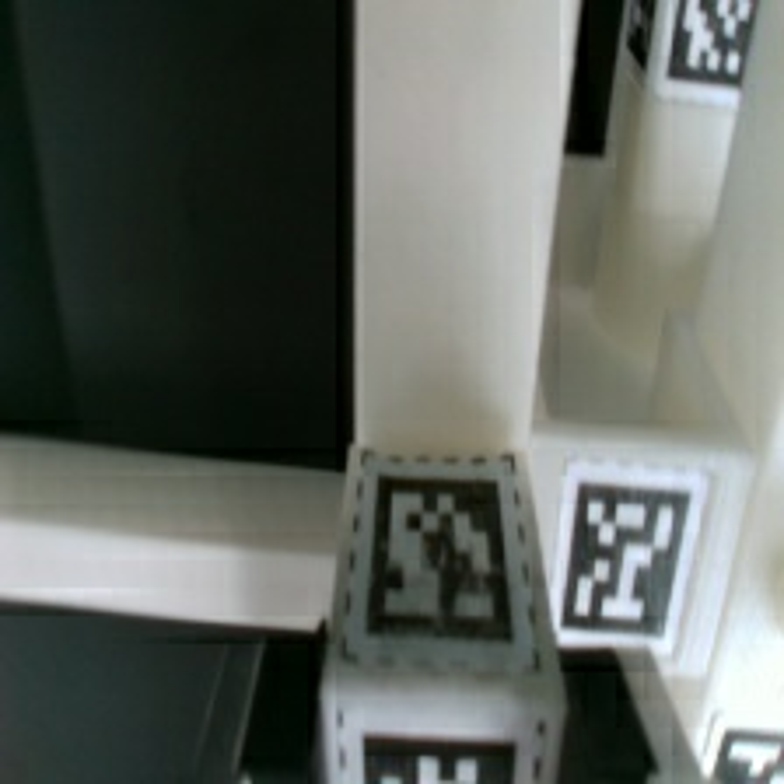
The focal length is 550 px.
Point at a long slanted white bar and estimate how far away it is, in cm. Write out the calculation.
Position in the image: (460, 103)
Edges: (358, 227), (551, 227)
Size in the image = 551 - 358 = 193 px
Physical size: about 3.0 cm
Distance = focal length * physical size / size in the image = 550 * 3.0 / 193 = 8.5 cm
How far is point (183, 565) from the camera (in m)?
0.20
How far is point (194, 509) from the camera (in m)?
0.21
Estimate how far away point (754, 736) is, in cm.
11.4
